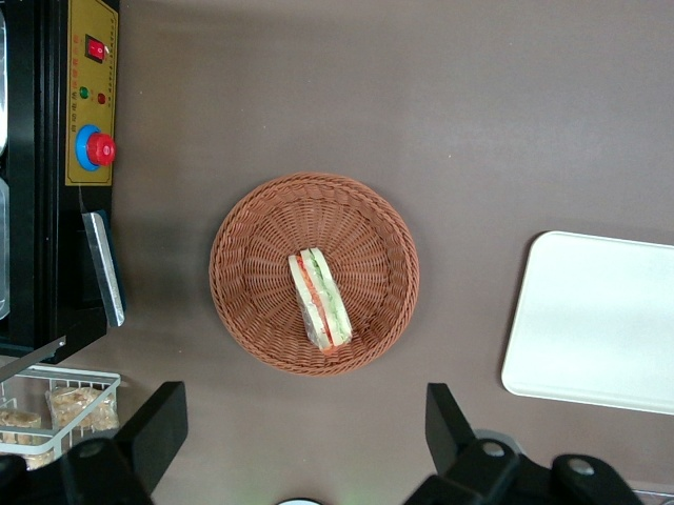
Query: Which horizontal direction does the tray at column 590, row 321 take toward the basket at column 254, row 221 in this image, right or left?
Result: Left
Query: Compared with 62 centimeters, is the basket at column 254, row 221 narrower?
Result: Yep
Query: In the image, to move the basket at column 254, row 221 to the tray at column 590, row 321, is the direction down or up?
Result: Down
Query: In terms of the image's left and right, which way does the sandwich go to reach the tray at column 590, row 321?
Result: Right
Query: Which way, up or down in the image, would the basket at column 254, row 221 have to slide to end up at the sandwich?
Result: Down
